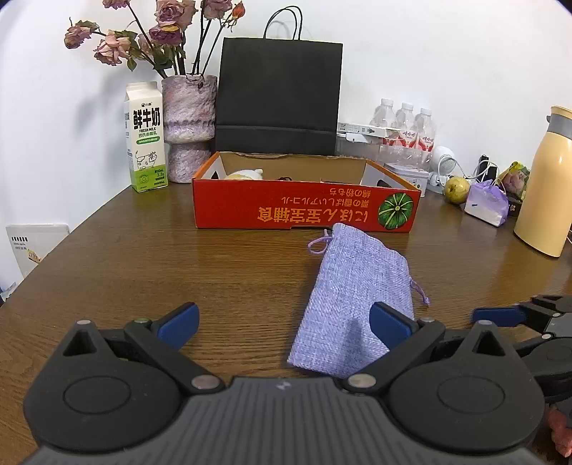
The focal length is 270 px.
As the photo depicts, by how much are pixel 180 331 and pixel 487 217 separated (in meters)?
0.632

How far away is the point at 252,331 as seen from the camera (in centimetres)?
20.5

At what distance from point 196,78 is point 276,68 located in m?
0.164

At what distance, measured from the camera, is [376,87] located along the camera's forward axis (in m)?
0.591

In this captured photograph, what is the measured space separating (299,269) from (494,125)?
886 millimetres

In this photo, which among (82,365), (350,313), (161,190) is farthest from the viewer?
(161,190)

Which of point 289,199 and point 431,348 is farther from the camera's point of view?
point 289,199

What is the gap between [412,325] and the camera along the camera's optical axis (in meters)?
0.099

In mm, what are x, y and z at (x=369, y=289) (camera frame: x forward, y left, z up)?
(200, -67, -40)

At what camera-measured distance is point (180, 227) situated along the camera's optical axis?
0.363 m

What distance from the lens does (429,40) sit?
518 mm

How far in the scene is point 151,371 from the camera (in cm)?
5.8

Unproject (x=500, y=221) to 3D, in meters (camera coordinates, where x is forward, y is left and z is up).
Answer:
(0.454, -0.484, 0.038)

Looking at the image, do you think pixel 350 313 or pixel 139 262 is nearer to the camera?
pixel 350 313

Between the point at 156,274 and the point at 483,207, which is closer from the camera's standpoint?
the point at 156,274

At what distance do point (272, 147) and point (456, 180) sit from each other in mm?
453

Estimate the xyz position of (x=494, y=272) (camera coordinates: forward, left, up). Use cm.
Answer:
(29.9, -30.6, -4.9)

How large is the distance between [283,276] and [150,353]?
0.691ft

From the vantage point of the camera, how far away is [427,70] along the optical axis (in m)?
0.564

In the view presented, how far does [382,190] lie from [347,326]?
24.0 cm

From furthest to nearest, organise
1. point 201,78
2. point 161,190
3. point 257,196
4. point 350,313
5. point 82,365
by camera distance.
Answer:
point 161,190
point 201,78
point 257,196
point 350,313
point 82,365

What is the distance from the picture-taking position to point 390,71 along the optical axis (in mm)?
569

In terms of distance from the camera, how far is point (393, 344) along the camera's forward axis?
11.0cm
